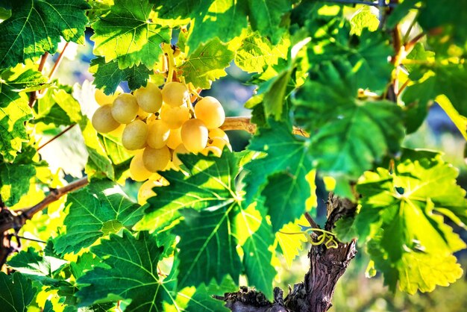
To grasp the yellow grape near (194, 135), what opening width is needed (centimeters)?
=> 2.1
